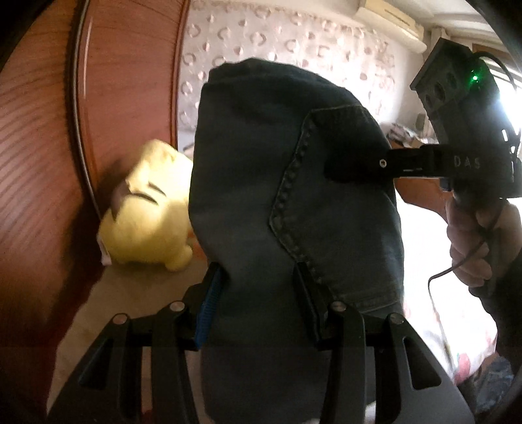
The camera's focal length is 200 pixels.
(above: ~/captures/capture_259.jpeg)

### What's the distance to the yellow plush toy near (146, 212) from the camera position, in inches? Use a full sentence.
The yellow plush toy near (146, 212) is at a depth of 14.7 in.

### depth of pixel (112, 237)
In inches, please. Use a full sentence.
Judging by eye, pixel (112, 237) is 13.4 in from the camera.

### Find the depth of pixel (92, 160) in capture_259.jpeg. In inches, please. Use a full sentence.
The camera sees pixel (92, 160) in capture_259.jpeg at a depth of 15.8 in.

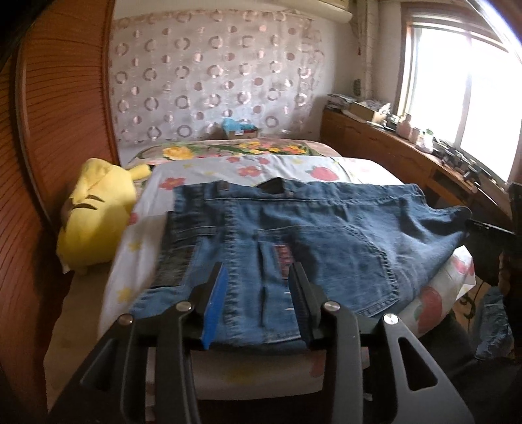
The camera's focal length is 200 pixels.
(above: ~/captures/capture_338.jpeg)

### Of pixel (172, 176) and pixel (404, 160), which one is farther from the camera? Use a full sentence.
Between pixel (404, 160) and pixel (172, 176), the object deeper in the scene is pixel (404, 160).

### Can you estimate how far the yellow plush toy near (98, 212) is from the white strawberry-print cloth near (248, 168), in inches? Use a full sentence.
In the real scene, the white strawberry-print cloth near (248, 168) and the yellow plush toy near (98, 212) are separated by 15.6 in, point to point.

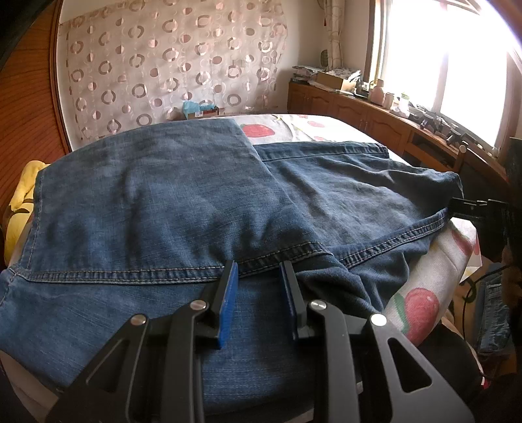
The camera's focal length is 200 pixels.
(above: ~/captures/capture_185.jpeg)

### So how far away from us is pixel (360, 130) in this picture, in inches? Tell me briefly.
The camera sees pixel (360, 130) at a depth of 51.5 in.

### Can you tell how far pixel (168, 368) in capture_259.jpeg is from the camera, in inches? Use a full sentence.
The z-distance from the camera to pixel (168, 368) in capture_259.jpeg is 1.7 in.

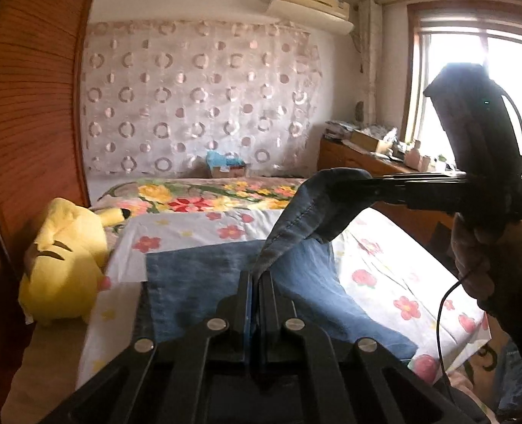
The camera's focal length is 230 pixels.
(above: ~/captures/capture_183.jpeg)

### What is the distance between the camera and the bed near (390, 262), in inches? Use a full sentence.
The bed near (390, 262) appears at a camera distance of 16.4 in.

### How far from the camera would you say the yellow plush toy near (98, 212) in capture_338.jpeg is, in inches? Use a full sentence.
The distance from the camera to the yellow plush toy near (98, 212) in capture_338.jpeg is 15.2 in.

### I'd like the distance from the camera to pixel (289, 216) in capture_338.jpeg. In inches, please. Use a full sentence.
Pixel (289, 216) in capture_338.jpeg has a depth from the camera of 10.5 in.

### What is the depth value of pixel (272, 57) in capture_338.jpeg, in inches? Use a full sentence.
Pixel (272, 57) in capture_338.jpeg has a depth from the camera of 61.1 in.

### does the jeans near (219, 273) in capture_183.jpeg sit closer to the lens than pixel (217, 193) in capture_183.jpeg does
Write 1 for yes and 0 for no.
1

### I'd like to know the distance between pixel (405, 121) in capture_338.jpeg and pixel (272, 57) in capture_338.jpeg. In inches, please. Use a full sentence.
The actual distance between pixel (405, 121) in capture_338.jpeg and pixel (272, 57) in capture_338.jpeg is close to 56.0 in.

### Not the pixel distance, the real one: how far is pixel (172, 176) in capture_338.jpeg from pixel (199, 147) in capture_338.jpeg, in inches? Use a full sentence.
Taking depth into account, pixel (172, 176) in capture_338.jpeg and pixel (199, 147) in capture_338.jpeg are 39.2 in apart.

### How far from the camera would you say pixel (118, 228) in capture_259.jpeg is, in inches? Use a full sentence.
Pixel (118, 228) in capture_259.jpeg has a depth from the camera of 13.4 in.

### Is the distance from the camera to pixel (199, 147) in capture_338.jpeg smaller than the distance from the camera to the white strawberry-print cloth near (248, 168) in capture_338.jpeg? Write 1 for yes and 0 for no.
0

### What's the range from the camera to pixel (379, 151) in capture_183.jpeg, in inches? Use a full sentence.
Pixel (379, 151) in capture_183.jpeg has a depth from the camera of 68.1 in.

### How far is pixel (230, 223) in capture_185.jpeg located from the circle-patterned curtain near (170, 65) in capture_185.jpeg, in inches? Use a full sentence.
The distance separating pixel (230, 223) in capture_185.jpeg and the circle-patterned curtain near (170, 65) in capture_185.jpeg is roughly 78.5 in.

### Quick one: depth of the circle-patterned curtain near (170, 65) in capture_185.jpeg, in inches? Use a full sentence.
The picture puts the circle-patterned curtain near (170, 65) in capture_185.jpeg at a depth of 51.9 in.

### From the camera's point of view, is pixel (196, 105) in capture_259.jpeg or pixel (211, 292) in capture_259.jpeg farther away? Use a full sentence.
Looking at pixel (211, 292) in capture_259.jpeg and pixel (196, 105) in capture_259.jpeg, the one further back is pixel (196, 105) in capture_259.jpeg.

